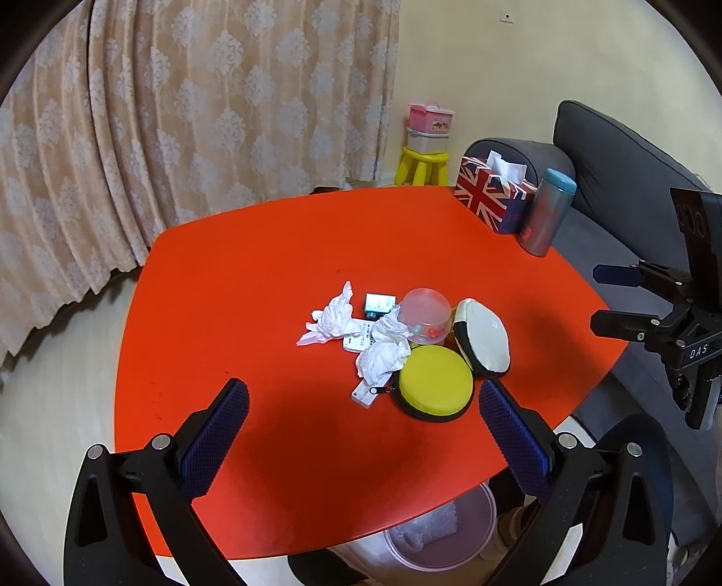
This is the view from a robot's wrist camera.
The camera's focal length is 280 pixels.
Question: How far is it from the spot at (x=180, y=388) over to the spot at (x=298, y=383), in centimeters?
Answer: 12.8 cm

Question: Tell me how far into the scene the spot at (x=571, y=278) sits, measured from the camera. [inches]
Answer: 16.0 in

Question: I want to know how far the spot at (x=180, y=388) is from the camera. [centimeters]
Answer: 22.9 cm

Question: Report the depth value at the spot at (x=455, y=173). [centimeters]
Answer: 154.6 cm

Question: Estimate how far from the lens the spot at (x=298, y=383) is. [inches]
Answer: 9.9 in

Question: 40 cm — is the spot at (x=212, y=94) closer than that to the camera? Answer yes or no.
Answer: no

